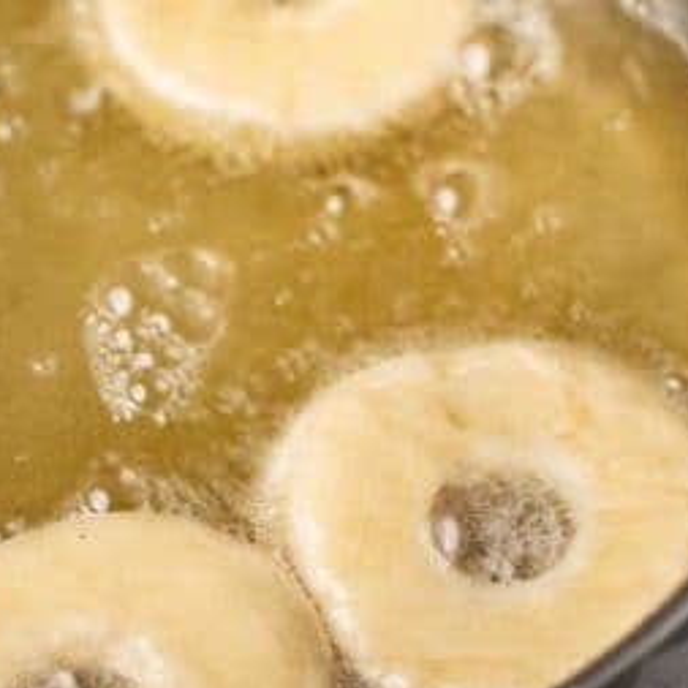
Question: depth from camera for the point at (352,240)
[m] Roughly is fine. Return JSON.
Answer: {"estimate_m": 0.62}

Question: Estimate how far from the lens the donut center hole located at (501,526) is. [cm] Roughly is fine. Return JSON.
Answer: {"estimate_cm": 58}

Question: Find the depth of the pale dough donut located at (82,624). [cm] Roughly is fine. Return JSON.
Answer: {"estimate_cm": 56}

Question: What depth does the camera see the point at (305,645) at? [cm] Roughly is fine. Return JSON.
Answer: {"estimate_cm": 57}

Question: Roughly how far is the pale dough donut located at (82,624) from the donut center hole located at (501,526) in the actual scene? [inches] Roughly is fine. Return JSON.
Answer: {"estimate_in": 3}

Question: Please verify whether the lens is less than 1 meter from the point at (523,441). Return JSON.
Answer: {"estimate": true}

